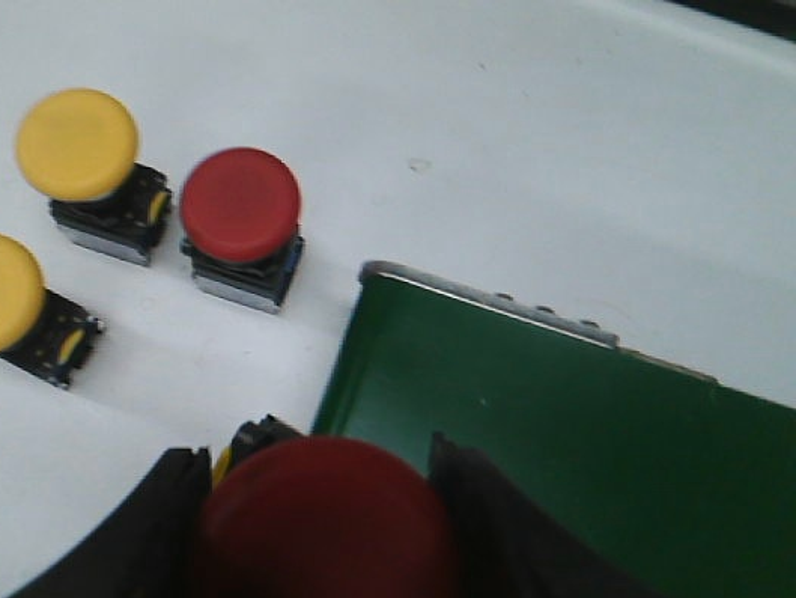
Do you know how wide the yellow button seen at (77,146) is? Reply in plain English.
Close to 3.8 cm.
Looking at this photo, is the yellow button seen at (77,146) or the red button seen at (325,573) farther from where the picture was taken? Reply in plain English.
The yellow button, I'd say.
Estimate the true distance between the red button seen at (325,573) and the yellow button seen at (77,146). Reply in plain English.
Close to 17.9 cm.
